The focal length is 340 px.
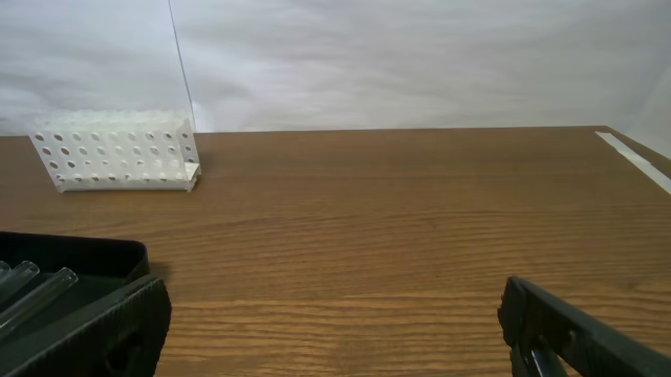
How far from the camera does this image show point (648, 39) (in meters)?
0.58

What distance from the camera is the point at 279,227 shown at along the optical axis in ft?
1.30

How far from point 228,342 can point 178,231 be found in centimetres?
16.6

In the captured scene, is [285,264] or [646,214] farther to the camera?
[646,214]

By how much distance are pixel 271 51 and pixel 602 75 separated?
583 millimetres

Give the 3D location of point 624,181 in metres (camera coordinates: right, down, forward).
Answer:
(0.415, -0.015, 0.486)

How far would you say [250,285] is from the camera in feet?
1.06

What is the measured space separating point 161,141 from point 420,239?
335 mm

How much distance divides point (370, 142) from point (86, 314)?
1.776 feet

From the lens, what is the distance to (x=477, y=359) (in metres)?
0.26

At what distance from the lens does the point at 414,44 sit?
56.1cm

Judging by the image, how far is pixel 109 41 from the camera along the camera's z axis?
1.744ft

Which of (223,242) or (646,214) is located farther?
(646,214)

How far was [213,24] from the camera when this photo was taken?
52.8 cm

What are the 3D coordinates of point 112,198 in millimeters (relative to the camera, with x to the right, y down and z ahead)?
(-289, 9, 447)

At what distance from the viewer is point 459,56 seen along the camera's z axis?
57.4 centimetres

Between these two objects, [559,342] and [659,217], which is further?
[659,217]

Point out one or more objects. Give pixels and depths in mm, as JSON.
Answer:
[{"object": "pale strip", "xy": [634, 157], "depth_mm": 550}]
